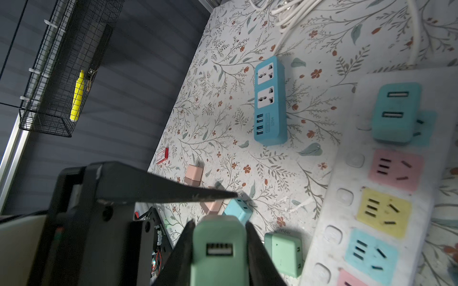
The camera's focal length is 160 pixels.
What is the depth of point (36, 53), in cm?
42.7
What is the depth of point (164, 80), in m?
0.646
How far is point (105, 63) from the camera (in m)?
0.527
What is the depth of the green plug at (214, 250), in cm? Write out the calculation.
Real span ~ 2.5 cm
Opposite edges: (192, 250), (246, 250)
Apparent span = 246 - 192 = 54 px
Distance from the camera = focal length * real span / apparent span = 160 * 2.5 / 54 = 7.4 cm
